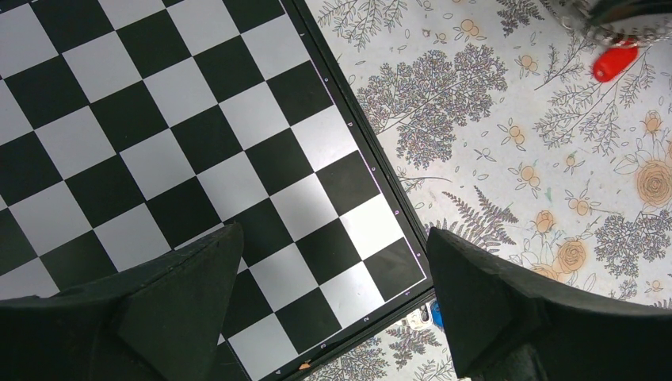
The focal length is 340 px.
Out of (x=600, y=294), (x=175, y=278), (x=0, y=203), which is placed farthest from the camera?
(x=600, y=294)

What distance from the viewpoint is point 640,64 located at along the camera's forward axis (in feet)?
0.99

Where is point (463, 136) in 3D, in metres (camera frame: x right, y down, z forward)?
(0.102, -0.047, 0.277)

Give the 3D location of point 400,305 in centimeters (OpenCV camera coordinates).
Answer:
(4.6, 8.1, 24.8)

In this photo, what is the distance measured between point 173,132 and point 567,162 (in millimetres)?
315

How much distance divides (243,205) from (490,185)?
0.647 feet

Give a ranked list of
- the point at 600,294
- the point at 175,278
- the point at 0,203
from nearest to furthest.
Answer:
1. the point at 175,278
2. the point at 0,203
3. the point at 600,294

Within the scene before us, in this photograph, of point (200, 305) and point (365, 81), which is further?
point (365, 81)

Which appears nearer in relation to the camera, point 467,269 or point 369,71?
point 467,269

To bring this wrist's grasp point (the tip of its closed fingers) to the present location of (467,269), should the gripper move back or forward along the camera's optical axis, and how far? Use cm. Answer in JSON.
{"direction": "back", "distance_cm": 4.4}

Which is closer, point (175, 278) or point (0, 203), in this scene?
point (175, 278)

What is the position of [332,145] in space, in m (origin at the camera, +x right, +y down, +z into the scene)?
(-0.004, -0.034, 0.241)

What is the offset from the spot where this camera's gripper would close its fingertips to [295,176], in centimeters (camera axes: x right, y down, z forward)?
(-2.7, -3.1, 8.7)

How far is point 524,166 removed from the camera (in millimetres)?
285

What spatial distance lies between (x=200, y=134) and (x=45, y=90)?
0.321 feet

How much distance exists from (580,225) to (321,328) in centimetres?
23.9

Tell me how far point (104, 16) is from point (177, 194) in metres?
0.12

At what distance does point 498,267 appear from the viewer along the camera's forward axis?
96mm

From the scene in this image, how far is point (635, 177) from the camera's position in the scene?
30.1cm

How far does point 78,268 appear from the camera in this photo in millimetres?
216

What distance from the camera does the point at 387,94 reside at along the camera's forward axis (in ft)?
0.88

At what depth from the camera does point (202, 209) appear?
22.7cm

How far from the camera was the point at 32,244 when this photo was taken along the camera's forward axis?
21.2 centimetres

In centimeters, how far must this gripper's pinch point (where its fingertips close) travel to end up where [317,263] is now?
9.5

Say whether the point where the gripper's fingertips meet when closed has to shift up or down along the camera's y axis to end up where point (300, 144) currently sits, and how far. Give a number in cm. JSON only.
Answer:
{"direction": "up", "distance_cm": 5.3}

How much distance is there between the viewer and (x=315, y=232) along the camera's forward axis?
238mm

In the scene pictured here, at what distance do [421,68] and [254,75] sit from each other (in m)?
0.13
